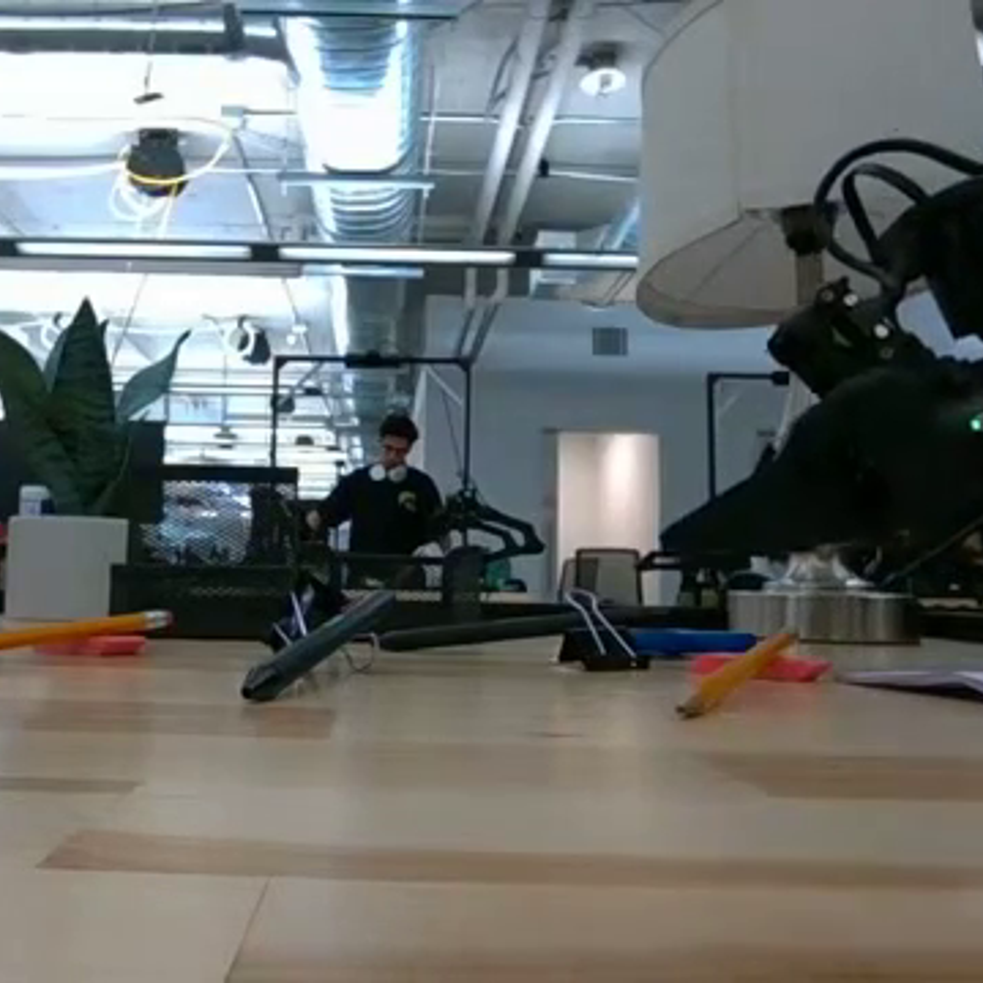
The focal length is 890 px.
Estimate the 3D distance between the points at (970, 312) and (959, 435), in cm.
6.1
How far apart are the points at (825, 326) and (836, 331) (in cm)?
0.6
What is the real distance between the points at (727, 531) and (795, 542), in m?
0.028
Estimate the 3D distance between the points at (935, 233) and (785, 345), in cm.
7.7
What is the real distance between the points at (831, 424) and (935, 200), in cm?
10.7
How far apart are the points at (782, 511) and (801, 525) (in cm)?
1.0
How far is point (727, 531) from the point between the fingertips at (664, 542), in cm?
4.0
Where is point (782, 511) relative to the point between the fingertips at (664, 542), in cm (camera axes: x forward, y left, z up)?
-4.4, -3.7, 1.5
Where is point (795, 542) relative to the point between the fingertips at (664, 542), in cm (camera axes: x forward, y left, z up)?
-5.0, -3.9, 0.3
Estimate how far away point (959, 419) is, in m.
0.380
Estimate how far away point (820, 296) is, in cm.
39.2
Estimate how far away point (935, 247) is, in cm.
40.3
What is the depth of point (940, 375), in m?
0.387
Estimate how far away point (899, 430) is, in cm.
32.5
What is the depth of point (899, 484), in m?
0.323
